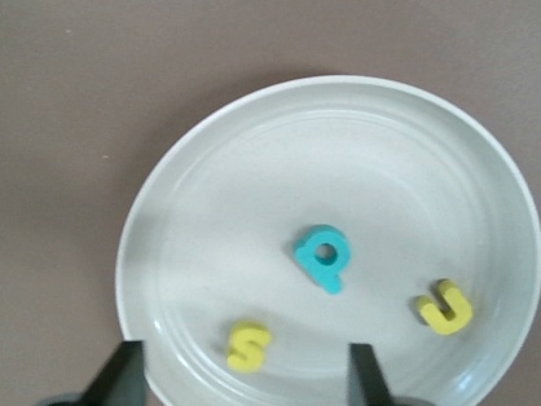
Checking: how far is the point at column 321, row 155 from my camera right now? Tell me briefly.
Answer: Somewhere near 9.2 in.
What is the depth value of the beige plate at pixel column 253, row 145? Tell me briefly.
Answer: Maybe 9.1 in.
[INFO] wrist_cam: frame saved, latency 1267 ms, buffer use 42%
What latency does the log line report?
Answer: 1267 ms
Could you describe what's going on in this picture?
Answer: A round, pale plate sits on a plain brownish-grey surface with three colourful letter-shaped pieces on it: a yellow S, a yellow J and a blue piece that looks like a Q or R. Two dark gripper fingers reach in from the bottom edge of the view.
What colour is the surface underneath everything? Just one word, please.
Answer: Brown
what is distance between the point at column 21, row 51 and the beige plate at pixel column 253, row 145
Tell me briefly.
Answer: 4.3 in or so.
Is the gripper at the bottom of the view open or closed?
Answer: Open, with its fingers apart
